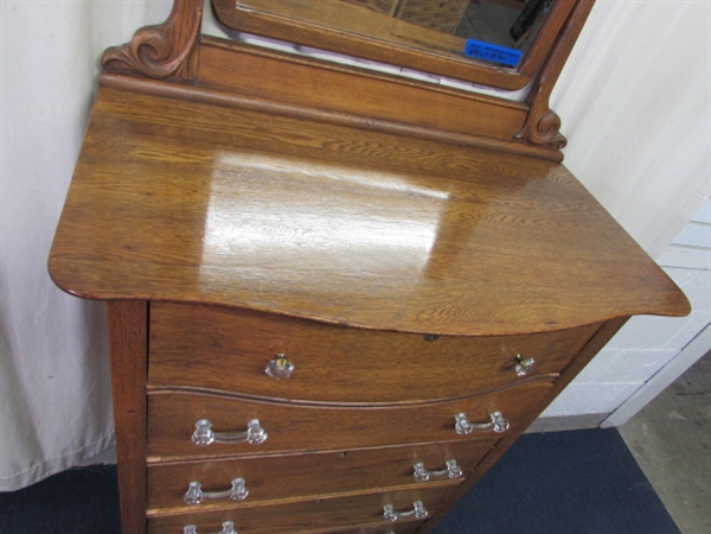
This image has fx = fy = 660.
Looking at this photo, what's the depth of the top drawer at pixel (337, 356)?
=> Somewhere near 91.0 centimetres.
Tell me how long the top drawer at pixel (337, 356) is, end to end.
=> About 57.8 centimetres.
Please tell me how long the wooden dresser top is.
=> It comes to about 84.0 centimetres.
